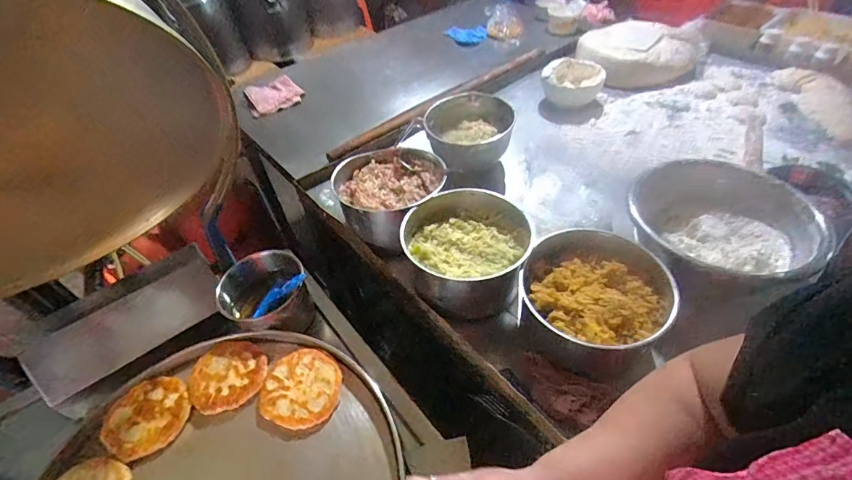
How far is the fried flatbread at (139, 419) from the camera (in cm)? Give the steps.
Edges: (108, 452), (186, 385)
Actual size ~ 16.2 cm
Size in pixels = sqrt((186 - 108)**2 + (452 - 385)**2) = 103 px
Focal length ~ 420 px
Distance = focal length * actual size / size in pixels = 420 * 16.2 / 103 = 66.1 cm
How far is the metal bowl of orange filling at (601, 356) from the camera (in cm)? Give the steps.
Edges: (522, 266), (669, 329)
Actual size ~ 24.4 cm
Size in pixels = sqrt((669 - 522)**2 + (329 - 266)**2) = 160 px
Distance = focal length * actual size / size in pixels = 420 * 24.4 / 160 = 64.0 cm
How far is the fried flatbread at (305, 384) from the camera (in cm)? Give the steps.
Edges: (258, 394), (340, 394)
Actual size ~ 13.3 cm
Size in pixels = 340 - 258 = 82 px
Distance = focal length * actual size / size in pixels = 420 * 13.3 / 82 = 68.1 cm
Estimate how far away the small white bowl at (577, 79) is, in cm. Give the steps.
Edges: (540, 77), (606, 77)
Actual size ~ 18.2 cm
Size in pixels = 606 - 540 = 66 px
Distance = focal length * actual size / size in pixels = 420 * 18.2 / 66 = 115.8 cm
